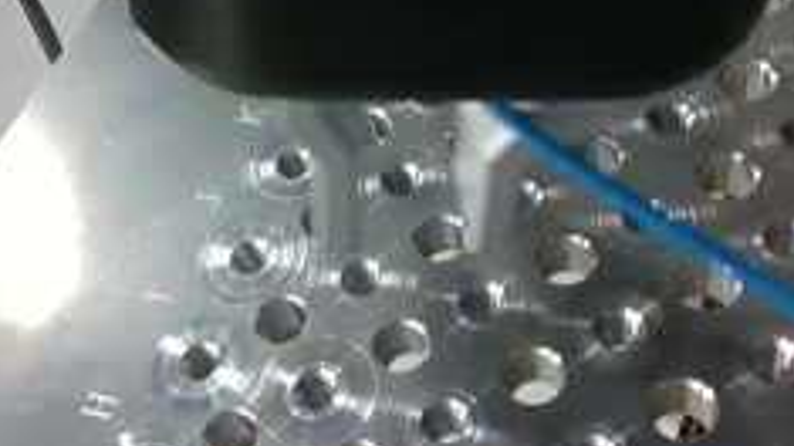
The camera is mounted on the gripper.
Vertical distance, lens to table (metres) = 0.135
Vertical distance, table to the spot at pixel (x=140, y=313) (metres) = 0.000
